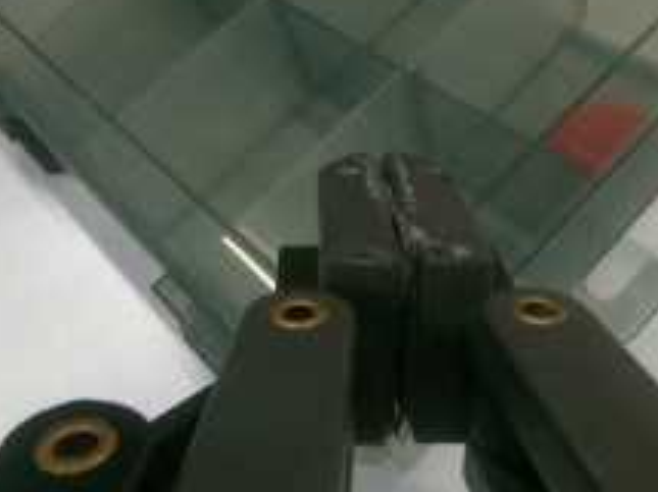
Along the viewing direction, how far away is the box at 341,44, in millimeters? 159 millimeters.
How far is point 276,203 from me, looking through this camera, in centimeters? 13.1 centimeters.
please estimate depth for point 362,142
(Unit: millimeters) 147 millimeters.
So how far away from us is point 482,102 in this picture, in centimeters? 17.4 centimeters.
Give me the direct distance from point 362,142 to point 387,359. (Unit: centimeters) 7.6 centimeters.
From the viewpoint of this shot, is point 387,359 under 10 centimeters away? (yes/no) Yes.
